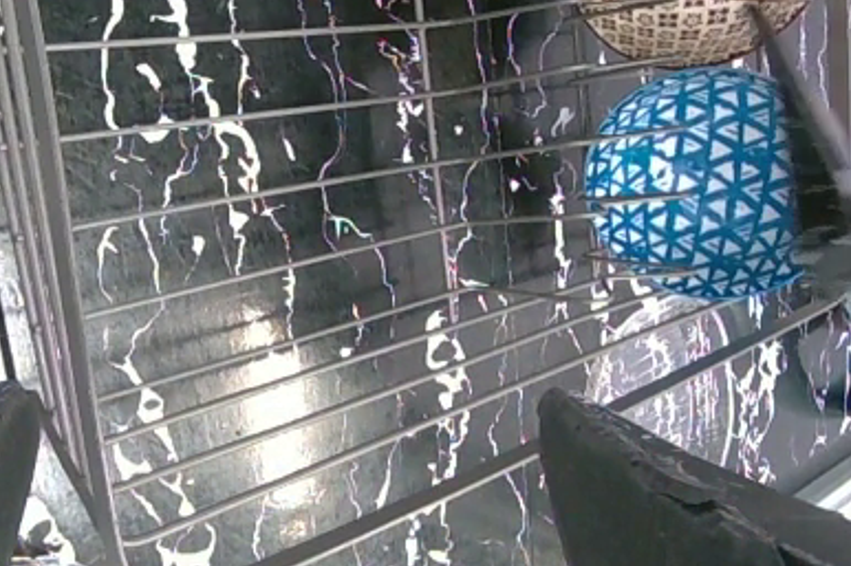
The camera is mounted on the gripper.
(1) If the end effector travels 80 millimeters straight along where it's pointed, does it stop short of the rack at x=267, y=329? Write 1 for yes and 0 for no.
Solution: 1
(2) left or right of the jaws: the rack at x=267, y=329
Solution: Left
